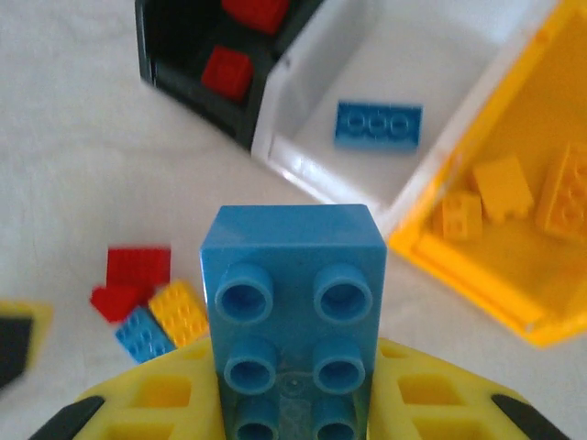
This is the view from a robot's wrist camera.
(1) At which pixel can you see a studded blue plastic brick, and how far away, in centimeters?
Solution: (291, 276), 6.4 cm
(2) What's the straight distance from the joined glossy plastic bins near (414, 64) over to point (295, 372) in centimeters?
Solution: ~29.4 cm
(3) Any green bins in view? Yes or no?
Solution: no
